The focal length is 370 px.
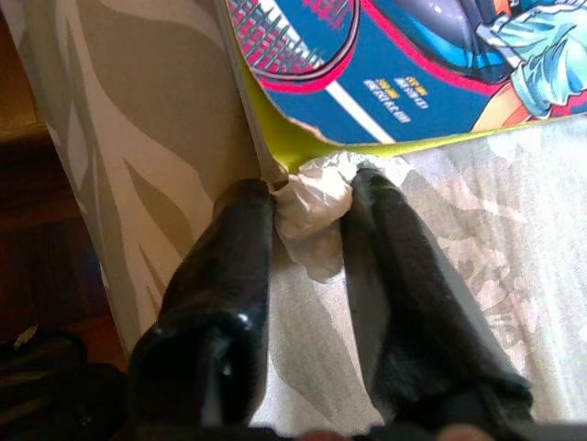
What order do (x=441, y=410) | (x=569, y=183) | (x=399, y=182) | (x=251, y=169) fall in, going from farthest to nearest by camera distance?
(x=569, y=183), (x=399, y=182), (x=251, y=169), (x=441, y=410)

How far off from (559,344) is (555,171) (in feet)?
0.204

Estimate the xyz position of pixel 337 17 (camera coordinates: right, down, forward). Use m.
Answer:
(0.011, -0.049, 0.090)

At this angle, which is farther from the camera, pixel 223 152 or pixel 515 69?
pixel 515 69

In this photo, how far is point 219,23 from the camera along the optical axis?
0.291ft

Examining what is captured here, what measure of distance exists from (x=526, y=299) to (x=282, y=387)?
0.295 ft

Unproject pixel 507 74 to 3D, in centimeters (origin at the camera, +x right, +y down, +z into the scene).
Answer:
(6.7, -4.5, 11.4)

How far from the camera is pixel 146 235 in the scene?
10.2 cm

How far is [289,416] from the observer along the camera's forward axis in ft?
0.311

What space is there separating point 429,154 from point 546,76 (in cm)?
4.7

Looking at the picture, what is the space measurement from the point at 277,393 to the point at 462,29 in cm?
11.5

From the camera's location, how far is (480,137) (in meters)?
0.126

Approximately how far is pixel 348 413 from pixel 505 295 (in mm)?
68

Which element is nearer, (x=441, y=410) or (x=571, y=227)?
(x=441, y=410)

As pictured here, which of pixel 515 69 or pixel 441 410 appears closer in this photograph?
pixel 441 410

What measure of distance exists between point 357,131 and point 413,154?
0.037 m

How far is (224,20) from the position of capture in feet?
0.277

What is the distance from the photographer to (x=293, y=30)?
86 millimetres

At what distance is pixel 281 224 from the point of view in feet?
0.304

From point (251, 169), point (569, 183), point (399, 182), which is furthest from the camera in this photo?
point (569, 183)

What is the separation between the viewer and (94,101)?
0.347ft

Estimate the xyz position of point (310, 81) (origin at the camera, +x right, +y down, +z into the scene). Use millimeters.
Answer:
(4, -32, 85)

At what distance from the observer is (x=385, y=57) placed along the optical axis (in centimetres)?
9.5
